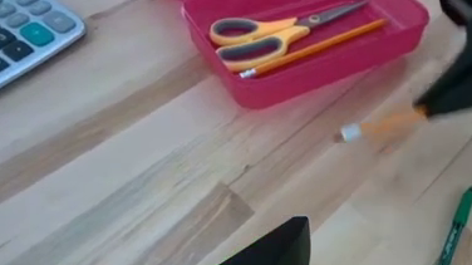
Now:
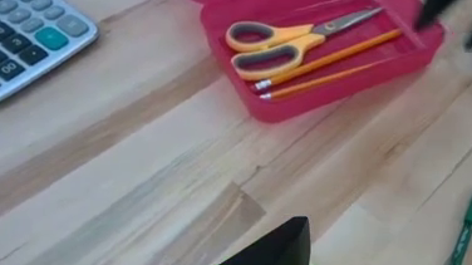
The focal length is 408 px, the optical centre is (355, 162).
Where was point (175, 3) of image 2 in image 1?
[162, 0]
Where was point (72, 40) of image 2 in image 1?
[58, 36]
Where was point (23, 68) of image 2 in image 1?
[7, 64]
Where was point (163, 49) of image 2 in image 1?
[152, 47]
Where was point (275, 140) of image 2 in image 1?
[264, 139]
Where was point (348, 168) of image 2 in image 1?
[338, 169]
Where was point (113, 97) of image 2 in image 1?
[101, 94]
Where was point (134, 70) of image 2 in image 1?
[123, 68]
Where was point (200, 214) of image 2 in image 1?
[188, 213]
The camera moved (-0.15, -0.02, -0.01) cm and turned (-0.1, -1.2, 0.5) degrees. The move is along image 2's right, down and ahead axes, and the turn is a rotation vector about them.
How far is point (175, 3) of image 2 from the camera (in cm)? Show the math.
Same point in image 1: (162, 0)
Lens distortion: small
Without the rotation = (162, 0) rotated by (0.1, 1.2, -0.5) degrees = (171, 2)
Disparity in x = 171 - 175 = -4 px, too small to triangulate
Depth by eye ≈ 43.4 cm
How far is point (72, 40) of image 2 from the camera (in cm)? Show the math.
Same point in image 1: (58, 36)
Lens distortion: small
Without the rotation = (58, 36) rotated by (0.1, 1.2, -0.5) degrees = (70, 40)
Disparity in x = 70 - 72 = -2 px, too small to triangulate
Depth by eye ≈ 37.1 cm
